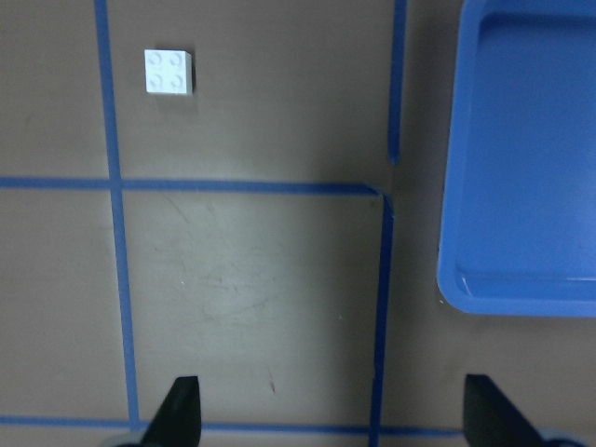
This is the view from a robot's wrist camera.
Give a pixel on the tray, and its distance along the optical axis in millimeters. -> (x=522, y=186), 378 millimeters
